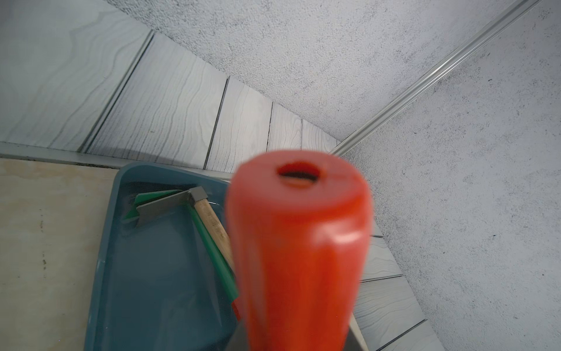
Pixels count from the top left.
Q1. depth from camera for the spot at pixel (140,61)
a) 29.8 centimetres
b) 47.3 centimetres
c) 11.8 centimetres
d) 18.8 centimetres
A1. a)

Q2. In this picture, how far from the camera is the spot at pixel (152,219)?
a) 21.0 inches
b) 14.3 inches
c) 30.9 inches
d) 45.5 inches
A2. b)

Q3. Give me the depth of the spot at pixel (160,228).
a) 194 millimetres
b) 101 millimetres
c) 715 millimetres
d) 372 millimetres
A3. d)

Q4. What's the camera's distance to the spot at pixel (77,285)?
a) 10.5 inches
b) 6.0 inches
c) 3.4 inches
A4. a)

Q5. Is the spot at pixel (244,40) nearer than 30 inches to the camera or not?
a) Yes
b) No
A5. a)

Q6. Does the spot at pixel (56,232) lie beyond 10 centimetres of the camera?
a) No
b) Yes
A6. b)

